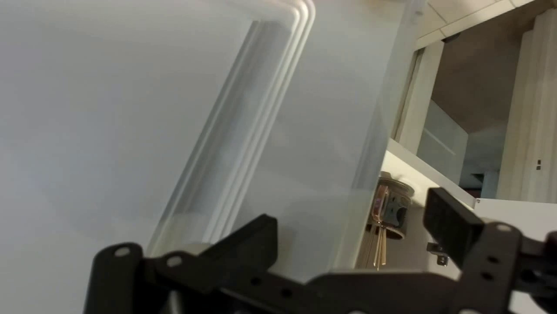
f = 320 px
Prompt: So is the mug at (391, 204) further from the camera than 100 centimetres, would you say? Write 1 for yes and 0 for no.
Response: 0

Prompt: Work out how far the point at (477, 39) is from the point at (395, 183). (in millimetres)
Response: 1731 millimetres

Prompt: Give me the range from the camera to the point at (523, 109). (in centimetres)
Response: 144.2 centimetres

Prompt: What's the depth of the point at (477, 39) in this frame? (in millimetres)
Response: 1785 millimetres

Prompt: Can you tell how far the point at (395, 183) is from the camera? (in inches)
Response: 19.7 inches

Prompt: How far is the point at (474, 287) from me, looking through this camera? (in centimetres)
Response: 7.9 centimetres

